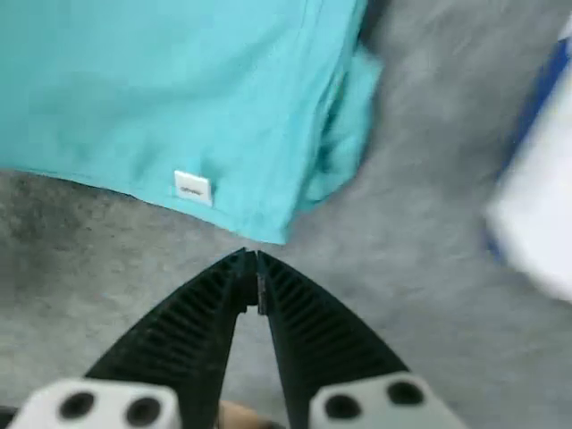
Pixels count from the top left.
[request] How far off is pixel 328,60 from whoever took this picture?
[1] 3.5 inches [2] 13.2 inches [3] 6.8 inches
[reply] 3
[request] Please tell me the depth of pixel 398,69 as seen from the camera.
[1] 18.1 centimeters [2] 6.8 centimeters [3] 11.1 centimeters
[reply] 1
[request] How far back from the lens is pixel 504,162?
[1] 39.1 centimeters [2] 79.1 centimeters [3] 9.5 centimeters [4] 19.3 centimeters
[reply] 4
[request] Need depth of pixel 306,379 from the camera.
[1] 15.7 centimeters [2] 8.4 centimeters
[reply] 2
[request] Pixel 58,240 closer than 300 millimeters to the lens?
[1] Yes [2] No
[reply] 1
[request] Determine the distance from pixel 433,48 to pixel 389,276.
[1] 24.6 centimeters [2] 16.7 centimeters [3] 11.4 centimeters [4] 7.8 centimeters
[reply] 3
